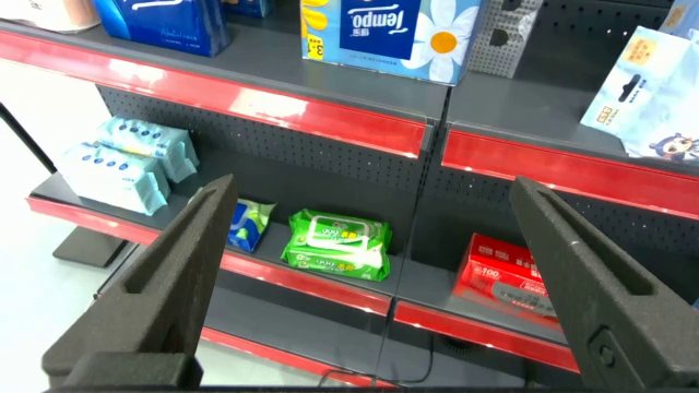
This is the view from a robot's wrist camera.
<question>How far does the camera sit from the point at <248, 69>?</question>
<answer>415 mm, roughly.</answer>
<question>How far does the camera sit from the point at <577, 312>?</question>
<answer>94 mm, roughly.</answer>
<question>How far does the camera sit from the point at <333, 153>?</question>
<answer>731 mm, roughly.</answer>
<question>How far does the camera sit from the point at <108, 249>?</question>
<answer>1153 mm, roughly.</answer>
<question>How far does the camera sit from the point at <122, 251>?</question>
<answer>1176 mm, roughly.</answer>
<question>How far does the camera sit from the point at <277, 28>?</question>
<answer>504 mm, roughly.</answer>
